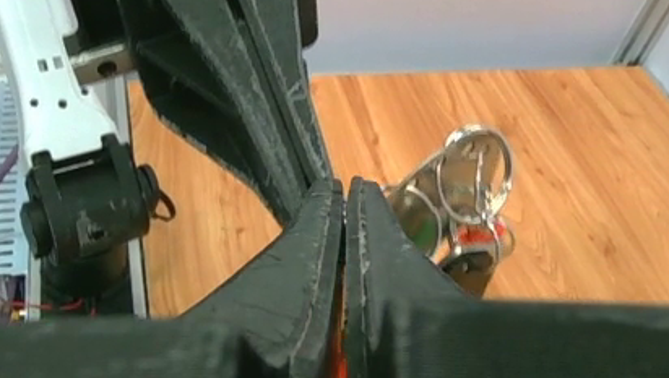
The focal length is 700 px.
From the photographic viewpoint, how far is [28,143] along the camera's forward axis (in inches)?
18.35

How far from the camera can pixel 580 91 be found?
910 mm

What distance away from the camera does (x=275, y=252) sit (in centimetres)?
10.4

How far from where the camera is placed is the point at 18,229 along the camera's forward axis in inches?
24.00

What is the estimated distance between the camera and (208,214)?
2.166 feet

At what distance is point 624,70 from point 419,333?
1029mm

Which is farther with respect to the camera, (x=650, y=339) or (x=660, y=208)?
(x=660, y=208)

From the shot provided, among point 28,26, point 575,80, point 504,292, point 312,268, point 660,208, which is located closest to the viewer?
point 312,268

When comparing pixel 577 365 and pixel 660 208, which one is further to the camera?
pixel 660 208

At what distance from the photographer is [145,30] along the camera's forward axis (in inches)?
7.73

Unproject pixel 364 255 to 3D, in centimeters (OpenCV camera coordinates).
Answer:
(0.4, 0.9, 10.1)

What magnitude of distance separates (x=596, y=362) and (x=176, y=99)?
0.629 feet

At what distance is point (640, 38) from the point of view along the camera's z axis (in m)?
0.982

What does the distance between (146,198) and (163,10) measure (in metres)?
0.328

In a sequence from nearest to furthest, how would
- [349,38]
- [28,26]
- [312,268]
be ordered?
[312,268], [28,26], [349,38]

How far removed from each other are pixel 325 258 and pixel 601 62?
1021 millimetres

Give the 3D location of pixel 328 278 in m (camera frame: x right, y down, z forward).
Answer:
(-0.001, 0.012, 0.094)

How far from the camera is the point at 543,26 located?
0.931 m

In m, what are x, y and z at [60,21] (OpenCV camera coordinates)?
(-0.191, -0.117, 0.477)

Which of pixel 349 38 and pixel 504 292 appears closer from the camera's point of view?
pixel 504 292

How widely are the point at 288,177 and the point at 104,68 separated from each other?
0.274 feet

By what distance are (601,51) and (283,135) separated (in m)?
0.943

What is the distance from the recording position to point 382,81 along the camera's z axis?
840mm
